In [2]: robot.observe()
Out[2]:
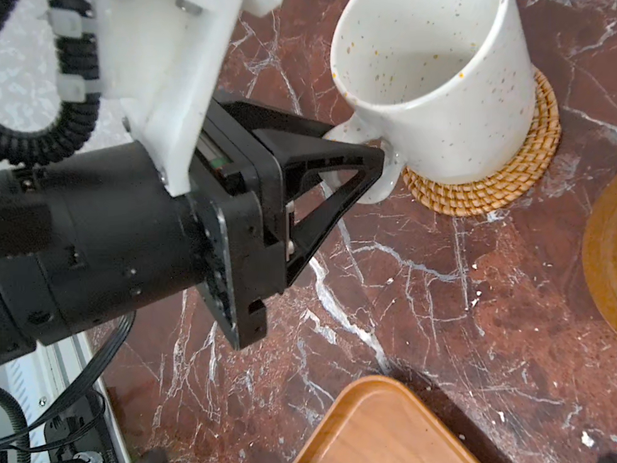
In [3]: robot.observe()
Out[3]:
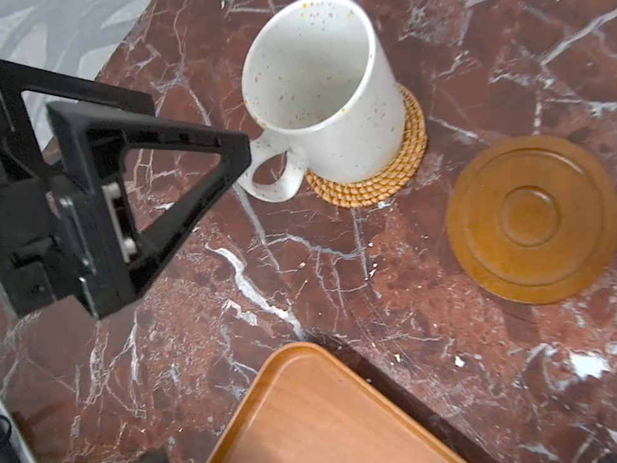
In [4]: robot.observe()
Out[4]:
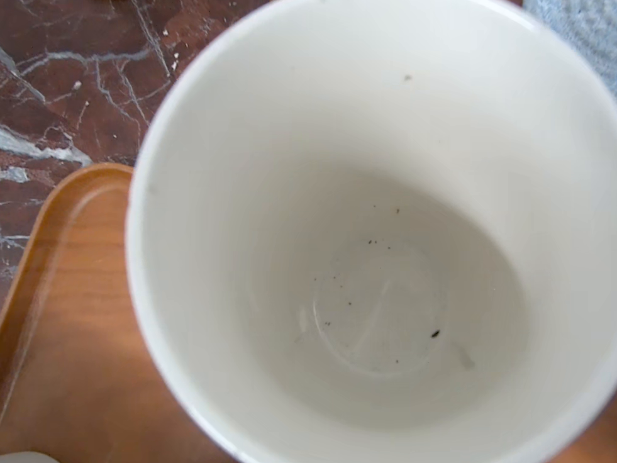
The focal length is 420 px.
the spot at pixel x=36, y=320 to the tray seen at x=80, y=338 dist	2.7 centimetres
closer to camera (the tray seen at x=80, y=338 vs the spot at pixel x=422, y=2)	The spot at pixel x=422, y=2
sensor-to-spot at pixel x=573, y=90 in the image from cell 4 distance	6.8 centimetres
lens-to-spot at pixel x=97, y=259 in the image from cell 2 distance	14.8 centimetres
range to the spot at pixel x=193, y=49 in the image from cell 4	25.4 centimetres
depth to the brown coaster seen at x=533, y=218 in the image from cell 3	26.6 centimetres
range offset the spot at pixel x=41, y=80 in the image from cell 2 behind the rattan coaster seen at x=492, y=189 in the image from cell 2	25.5 centimetres
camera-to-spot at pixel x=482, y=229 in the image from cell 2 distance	25.1 centimetres
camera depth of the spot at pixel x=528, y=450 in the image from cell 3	24.3 centimetres
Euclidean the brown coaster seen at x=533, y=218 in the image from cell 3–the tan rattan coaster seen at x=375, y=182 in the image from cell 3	11.9 centimetres
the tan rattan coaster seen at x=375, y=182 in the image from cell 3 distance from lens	32.7 centimetres
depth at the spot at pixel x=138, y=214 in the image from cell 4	7.2 centimetres
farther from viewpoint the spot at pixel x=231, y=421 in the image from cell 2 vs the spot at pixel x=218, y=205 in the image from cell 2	The spot at pixel x=231, y=421 in the image from cell 2
